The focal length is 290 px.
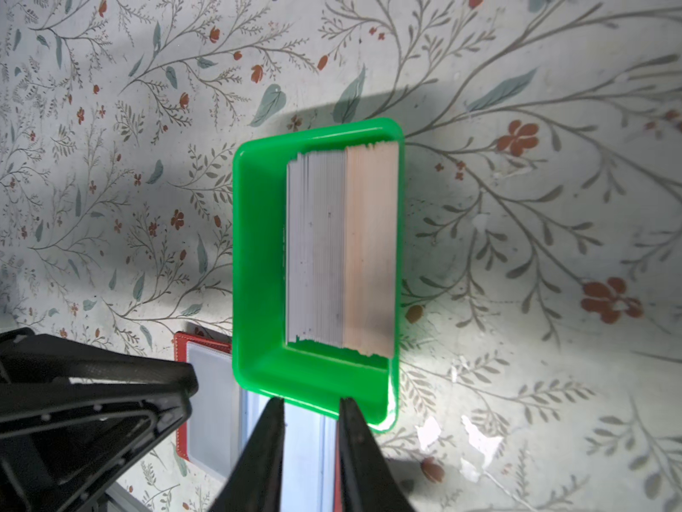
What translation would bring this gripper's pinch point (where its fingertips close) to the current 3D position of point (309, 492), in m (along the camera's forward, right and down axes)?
(0.092, -0.010, 0.094)

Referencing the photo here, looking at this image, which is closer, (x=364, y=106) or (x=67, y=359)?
(x=67, y=359)

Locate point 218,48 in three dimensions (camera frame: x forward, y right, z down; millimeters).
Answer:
(209, -95, -149)

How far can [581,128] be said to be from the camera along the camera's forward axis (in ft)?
0.437

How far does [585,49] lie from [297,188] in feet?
0.444

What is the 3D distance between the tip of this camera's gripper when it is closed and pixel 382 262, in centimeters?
6.0

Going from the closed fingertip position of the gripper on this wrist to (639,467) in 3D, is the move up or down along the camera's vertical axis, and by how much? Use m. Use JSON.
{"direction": "down", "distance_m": 0.033}

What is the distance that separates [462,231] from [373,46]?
110 mm

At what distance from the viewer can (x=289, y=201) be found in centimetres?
13.9

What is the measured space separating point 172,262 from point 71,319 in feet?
0.672

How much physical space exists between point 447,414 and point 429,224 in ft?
0.313

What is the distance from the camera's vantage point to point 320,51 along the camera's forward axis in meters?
0.177

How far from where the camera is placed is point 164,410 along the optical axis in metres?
0.116

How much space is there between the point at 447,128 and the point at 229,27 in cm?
17.7

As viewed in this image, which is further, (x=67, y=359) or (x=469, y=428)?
(x=469, y=428)

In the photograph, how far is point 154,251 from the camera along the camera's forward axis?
0.819 feet

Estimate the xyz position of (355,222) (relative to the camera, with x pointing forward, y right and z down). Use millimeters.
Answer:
(126, 6, -14)

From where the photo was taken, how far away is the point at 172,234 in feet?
0.783

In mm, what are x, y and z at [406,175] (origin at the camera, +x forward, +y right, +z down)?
(162, 35, -42)

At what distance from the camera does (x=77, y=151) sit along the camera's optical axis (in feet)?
0.973

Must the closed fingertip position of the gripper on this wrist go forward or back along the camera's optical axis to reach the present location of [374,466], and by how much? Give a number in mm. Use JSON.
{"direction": "back", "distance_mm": 28}

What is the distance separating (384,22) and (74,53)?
1.180 ft

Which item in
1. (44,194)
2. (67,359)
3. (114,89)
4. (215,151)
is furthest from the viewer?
(44,194)

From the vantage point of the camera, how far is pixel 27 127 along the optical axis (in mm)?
345

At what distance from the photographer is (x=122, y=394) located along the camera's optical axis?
10.8 centimetres

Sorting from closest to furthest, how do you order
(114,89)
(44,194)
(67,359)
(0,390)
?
(0,390) → (67,359) → (114,89) → (44,194)
